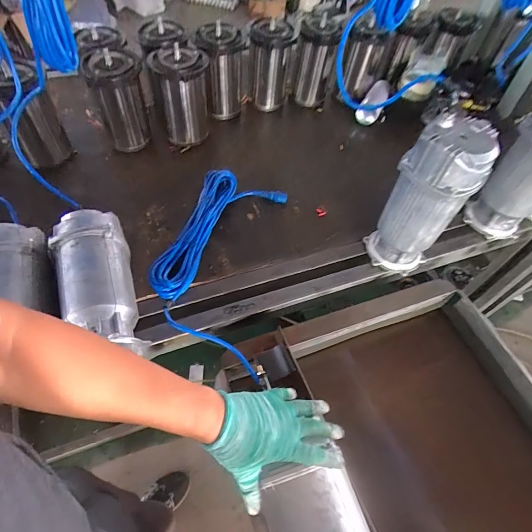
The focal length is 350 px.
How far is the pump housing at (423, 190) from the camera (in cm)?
68.8
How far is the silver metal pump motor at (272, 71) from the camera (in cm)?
103.8
